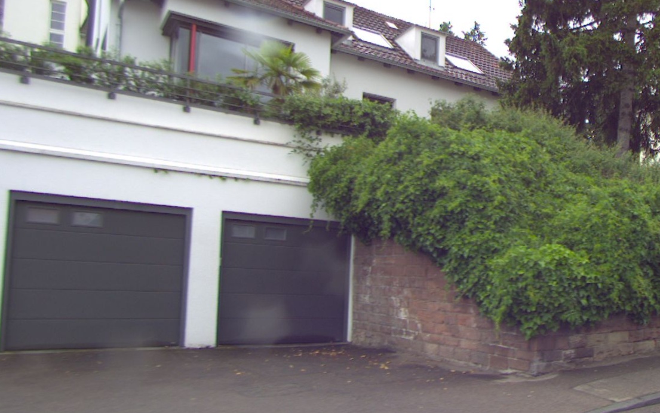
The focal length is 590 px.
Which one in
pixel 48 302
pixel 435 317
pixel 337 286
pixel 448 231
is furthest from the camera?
pixel 337 286

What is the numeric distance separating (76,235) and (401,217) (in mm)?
5354

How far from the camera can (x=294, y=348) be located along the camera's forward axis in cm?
1066

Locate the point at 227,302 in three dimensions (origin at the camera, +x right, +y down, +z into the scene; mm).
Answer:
(-1835, 1708, 11227)

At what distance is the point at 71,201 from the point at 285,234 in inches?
143

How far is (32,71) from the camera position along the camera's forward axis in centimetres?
1043

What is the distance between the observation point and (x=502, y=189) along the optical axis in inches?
325

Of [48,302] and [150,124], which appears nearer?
[48,302]

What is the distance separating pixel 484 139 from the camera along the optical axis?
9247 millimetres

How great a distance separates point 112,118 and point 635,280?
8705 millimetres

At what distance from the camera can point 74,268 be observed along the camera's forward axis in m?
10.3

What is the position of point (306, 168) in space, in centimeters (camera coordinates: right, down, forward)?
(-39, -66, 1117)

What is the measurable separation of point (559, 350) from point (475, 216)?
6.95 ft

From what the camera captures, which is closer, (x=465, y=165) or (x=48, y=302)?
(x=465, y=165)

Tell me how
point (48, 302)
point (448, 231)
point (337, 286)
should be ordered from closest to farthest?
1. point (448, 231)
2. point (48, 302)
3. point (337, 286)

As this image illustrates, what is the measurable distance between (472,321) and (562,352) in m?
1.45

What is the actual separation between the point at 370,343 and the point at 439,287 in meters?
2.58

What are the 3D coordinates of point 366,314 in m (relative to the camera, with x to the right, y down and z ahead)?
(0.71, 1.99, 11.23)

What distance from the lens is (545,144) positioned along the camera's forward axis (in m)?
10.1

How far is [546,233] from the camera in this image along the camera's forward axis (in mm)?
7854

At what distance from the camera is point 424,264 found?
30.7ft

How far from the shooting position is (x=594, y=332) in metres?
7.44

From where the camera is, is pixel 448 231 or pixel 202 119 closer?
pixel 448 231
